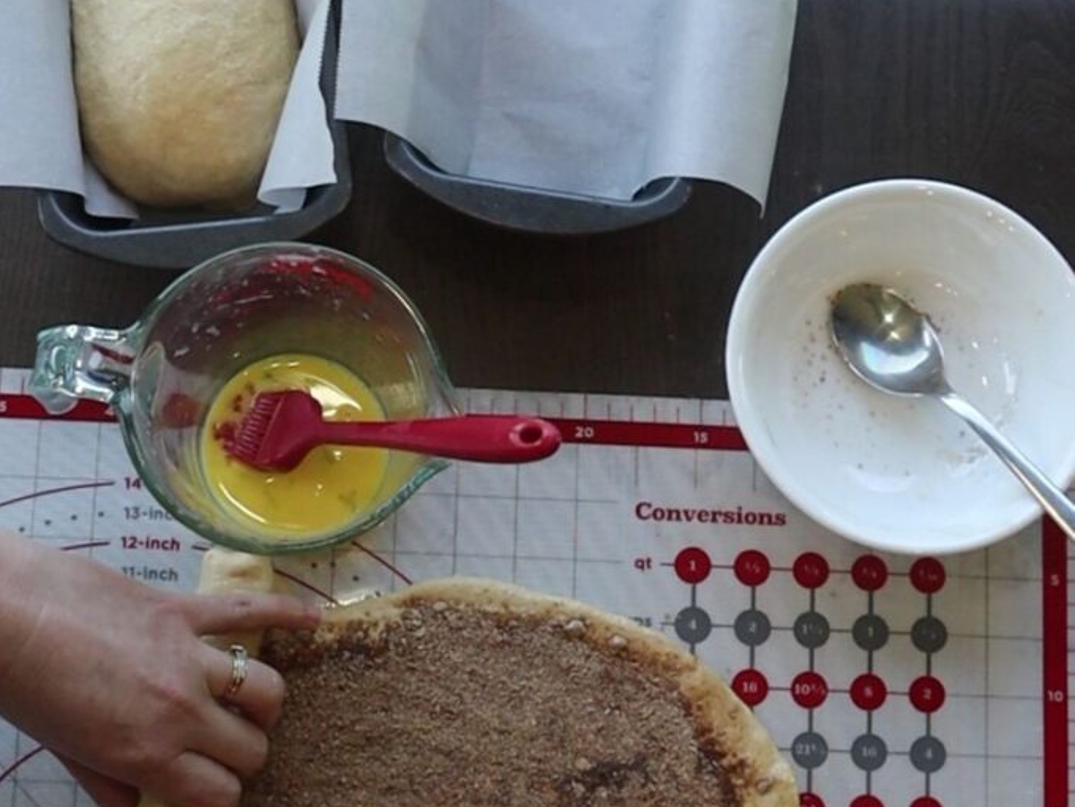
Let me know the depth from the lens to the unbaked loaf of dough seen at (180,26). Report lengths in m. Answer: approximately 0.93 metres
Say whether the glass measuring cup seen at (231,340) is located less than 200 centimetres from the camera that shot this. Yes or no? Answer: yes
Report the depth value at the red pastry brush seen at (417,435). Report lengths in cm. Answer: approximately 89 centimetres
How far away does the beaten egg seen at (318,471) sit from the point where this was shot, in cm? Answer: approximately 95 centimetres
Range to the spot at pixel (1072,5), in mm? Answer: approximately 1009 millimetres
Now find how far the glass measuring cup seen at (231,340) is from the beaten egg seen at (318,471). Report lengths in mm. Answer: approximately 66 millimetres
